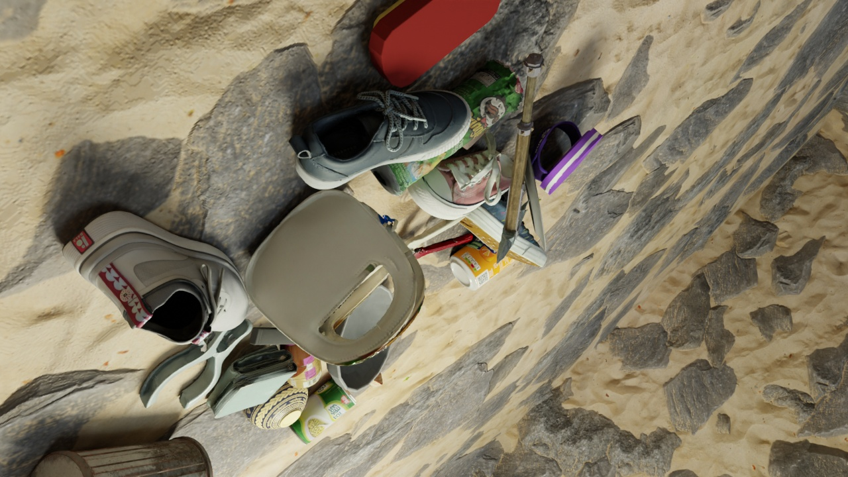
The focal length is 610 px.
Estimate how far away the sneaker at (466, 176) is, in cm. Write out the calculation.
Edges: (423, 210), (508, 156)
Actual size across the line of sight ≈ 15.0 cm
Size in the image = √((508 - 423)² + (210 - 156)²) = 101 px
Depth = focal length · actual size / size in the image = 610 · 15.0 / 101 = 90.6 cm
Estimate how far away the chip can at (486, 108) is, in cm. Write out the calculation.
Edges: (379, 183), (517, 75)
Actual size across the line of sight ≈ 23.1 cm
Size in the image = √((517 - 379)² + (183 - 75)²) = 175 px
Depth = focal length · actual size / size in the image = 610 · 23.1 / 175 = 80.5 cm
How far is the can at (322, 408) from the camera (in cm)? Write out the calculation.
Edges: (294, 433), (345, 390)
Actual size across the line of sight ≈ 12.3 cm
Size in the image = √((345 - 294)² + (433 - 390)²) = 67 px
Depth = focal length · actual size / size in the image = 610 · 12.3 / 67 = 112.0 cm
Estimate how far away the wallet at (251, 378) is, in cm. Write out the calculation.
Edges: (207, 401), (295, 363)
Actual size across the line of sight ≈ 14.3 cm
Size in the image = √((295 - 207)² + (401 - 363)²) = 96 px
Depth = focal length · actual size / size in the image = 610 · 14.3 / 96 = 90.9 cm
